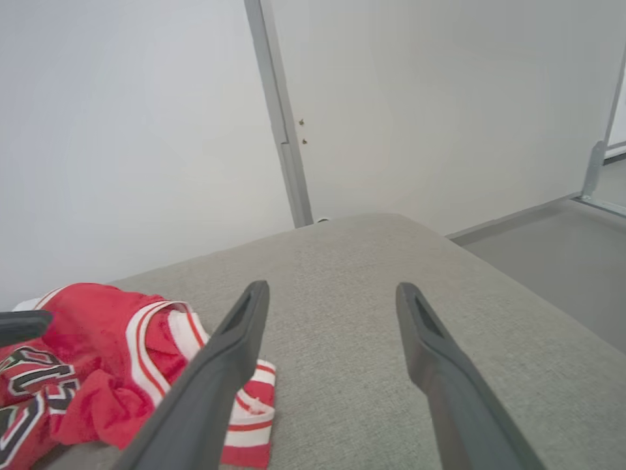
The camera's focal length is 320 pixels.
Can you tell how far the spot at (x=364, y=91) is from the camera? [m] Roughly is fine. 0.63 m
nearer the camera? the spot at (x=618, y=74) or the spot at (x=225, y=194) the spot at (x=225, y=194)
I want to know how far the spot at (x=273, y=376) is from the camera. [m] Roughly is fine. 0.23 m
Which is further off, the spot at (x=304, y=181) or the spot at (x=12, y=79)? the spot at (x=304, y=181)
